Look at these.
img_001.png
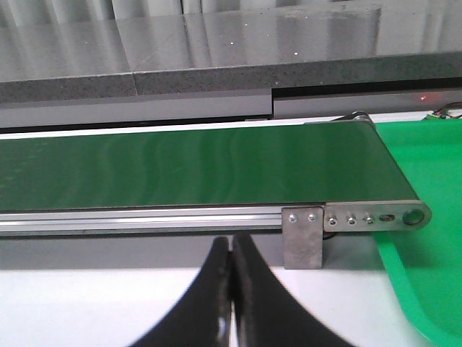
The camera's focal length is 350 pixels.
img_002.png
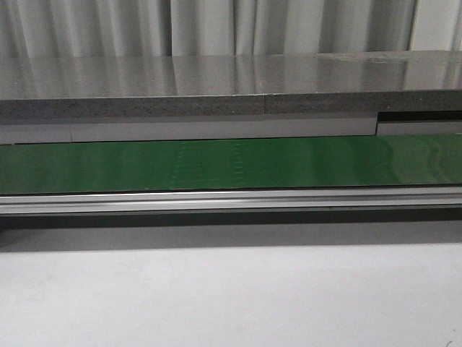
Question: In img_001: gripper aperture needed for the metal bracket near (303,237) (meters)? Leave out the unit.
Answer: 0.033

